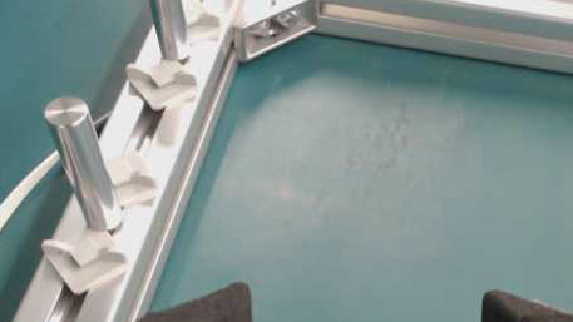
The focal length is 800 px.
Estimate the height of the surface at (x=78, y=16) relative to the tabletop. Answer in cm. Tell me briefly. Measured up from the tabletop, the surface at (x=78, y=16) is at 0.0 centimetres.
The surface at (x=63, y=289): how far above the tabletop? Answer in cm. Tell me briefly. Relative to the tabletop, the height of the surface at (x=63, y=289) is 2.9 centimetres.
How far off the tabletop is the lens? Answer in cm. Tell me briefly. The lens's height over the tabletop is 25.1 centimetres.
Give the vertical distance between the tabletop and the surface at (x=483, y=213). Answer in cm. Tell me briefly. Relative to the tabletop, the height of the surface at (x=483, y=213) is 0.0 centimetres.
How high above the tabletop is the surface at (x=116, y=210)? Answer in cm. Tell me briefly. Relative to the tabletop, the height of the surface at (x=116, y=210) is 3.8 centimetres.
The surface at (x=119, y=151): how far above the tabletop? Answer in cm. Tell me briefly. Relative to the tabletop, the height of the surface at (x=119, y=151) is 3.0 centimetres.
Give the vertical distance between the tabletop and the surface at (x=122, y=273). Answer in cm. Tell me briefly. The surface at (x=122, y=273) is 3.1 centimetres above the tabletop.
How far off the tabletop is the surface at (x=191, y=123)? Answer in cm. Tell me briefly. Relative to the tabletop, the height of the surface at (x=191, y=123) is 2.8 centimetres.
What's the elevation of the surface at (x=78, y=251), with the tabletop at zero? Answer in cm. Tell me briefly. Measured up from the tabletop, the surface at (x=78, y=251) is at 3.6 centimetres.
